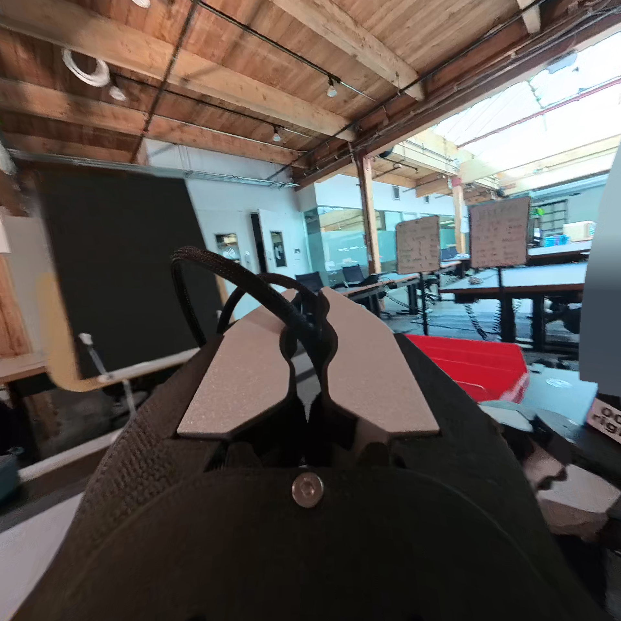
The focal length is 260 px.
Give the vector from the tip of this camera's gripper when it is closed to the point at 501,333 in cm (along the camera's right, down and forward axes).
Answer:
(117.9, 15.4, 146.4)

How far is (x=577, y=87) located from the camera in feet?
12.454

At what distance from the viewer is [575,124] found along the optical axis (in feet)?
13.841

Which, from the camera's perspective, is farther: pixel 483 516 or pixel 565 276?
pixel 565 276

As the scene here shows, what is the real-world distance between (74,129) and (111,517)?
555.5cm

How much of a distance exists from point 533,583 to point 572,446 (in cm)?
26.1

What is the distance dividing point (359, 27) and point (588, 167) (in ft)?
15.351

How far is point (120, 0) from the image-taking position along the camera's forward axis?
2.178m

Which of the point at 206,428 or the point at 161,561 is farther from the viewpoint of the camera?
the point at 206,428

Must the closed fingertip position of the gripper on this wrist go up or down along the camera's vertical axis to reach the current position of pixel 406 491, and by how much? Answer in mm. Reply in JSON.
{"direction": "down", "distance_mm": 44}

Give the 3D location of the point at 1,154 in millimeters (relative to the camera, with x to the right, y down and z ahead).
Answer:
(-3292, -1660, 2772)

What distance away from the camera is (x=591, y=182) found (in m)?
4.518

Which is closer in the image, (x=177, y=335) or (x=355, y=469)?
(x=355, y=469)

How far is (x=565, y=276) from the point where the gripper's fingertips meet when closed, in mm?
2045

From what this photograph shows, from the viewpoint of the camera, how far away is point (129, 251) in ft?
1.831

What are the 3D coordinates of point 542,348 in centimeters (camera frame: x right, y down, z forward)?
(211.7, 34.9, 237.4)

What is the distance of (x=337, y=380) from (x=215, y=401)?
0.035 meters

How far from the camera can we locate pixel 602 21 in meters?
2.554

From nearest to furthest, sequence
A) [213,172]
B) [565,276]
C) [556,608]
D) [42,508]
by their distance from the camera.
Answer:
[556,608], [42,508], [565,276], [213,172]

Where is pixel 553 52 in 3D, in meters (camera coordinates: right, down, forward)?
(2.639, -2.793, 2.825)

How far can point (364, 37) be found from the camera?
2764mm

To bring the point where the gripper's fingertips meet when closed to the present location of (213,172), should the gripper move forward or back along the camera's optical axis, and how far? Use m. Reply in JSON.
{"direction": "forward", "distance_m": 4.631}

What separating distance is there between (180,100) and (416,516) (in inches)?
185.26

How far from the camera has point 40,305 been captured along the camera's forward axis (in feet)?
1.504

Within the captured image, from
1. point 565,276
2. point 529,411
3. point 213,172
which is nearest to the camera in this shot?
point 529,411

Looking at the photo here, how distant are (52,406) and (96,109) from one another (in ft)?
11.415

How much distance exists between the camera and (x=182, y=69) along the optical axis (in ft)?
8.879
